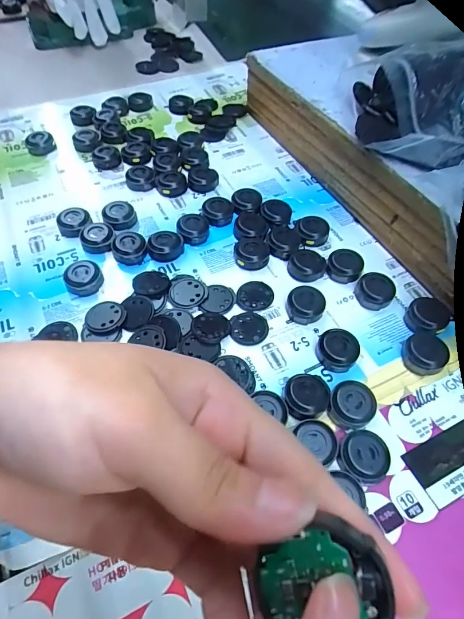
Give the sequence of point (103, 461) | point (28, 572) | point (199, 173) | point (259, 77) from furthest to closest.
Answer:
point (259, 77) → point (199, 173) → point (28, 572) → point (103, 461)

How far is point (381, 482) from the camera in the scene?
226mm

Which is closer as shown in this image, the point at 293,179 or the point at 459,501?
the point at 459,501

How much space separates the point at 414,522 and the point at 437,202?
209mm

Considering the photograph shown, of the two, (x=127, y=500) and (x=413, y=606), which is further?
(x=127, y=500)

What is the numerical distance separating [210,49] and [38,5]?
28.7 centimetres

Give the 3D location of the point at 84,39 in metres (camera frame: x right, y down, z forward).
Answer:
(-0.233, -0.427, 0.595)

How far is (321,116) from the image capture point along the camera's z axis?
1.156ft

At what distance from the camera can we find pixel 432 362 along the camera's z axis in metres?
0.26

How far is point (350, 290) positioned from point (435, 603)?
0.20 metres

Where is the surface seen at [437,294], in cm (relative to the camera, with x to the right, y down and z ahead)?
(16.5, -1.2, 30.2)

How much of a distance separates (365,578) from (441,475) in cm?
18.2

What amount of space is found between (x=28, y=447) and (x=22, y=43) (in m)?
0.76

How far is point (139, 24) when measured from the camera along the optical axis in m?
0.64

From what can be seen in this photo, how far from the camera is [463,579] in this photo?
0.660 ft

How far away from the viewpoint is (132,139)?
0.42 meters

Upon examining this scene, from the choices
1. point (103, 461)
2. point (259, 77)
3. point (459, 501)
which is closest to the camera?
point (103, 461)

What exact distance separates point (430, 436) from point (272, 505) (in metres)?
0.20

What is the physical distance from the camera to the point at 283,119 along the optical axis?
0.42 meters

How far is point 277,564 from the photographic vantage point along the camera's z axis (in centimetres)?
9.1

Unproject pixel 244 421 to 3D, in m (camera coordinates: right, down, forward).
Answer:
(0.003, 0.032, 0.107)

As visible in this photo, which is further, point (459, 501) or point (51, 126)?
point (51, 126)

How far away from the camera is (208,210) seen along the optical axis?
0.35m
